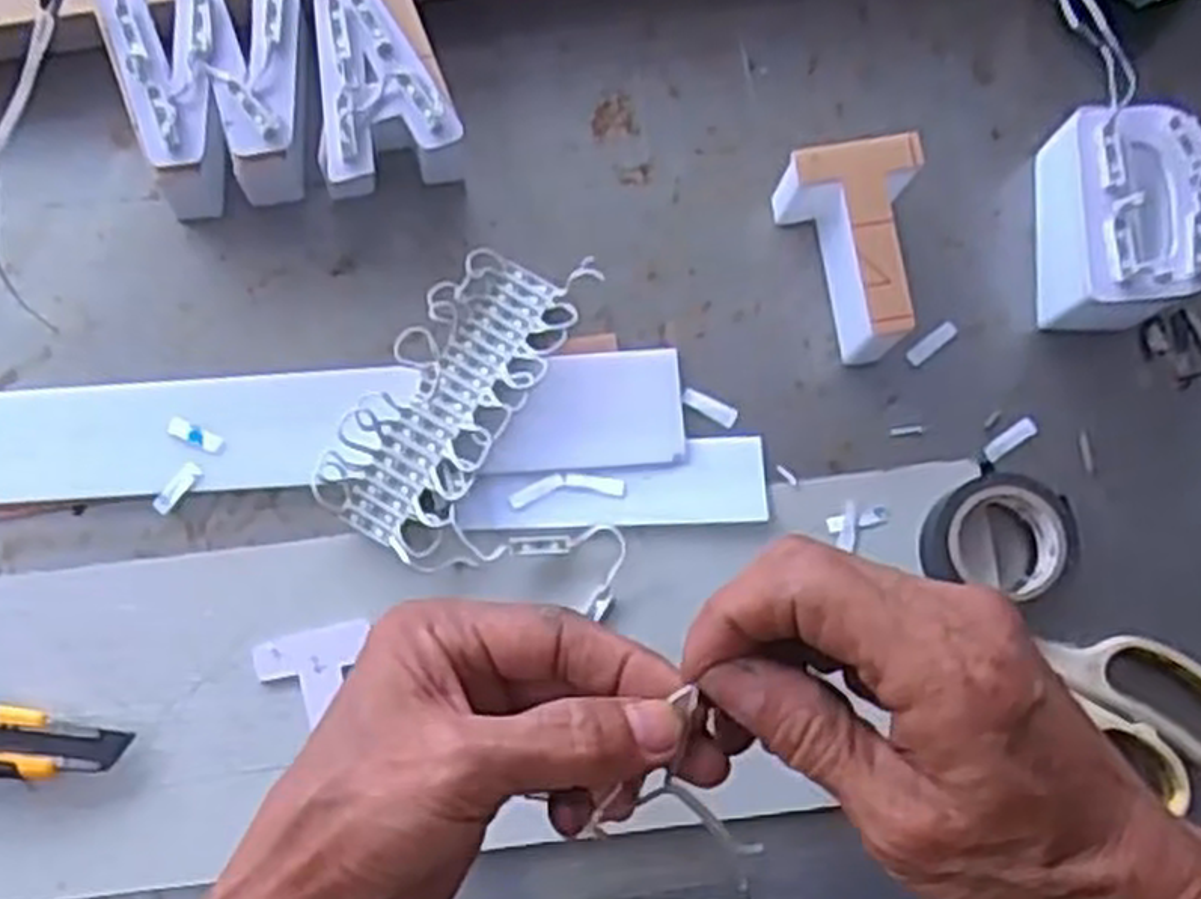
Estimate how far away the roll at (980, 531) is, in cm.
49.7
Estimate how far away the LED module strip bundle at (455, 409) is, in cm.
49.8
